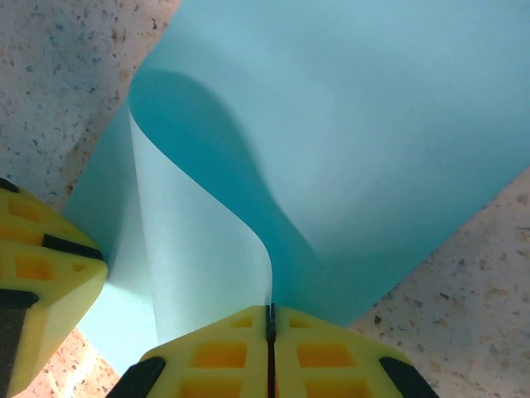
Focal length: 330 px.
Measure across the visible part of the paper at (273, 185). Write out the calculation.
Physical size ≈ 13.4 cm
Edges: (77, 185), (503, 185)
Apparent size = 503 - 77 = 426 px
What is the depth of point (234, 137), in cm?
9.7
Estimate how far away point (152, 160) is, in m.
0.102
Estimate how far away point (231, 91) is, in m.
0.095
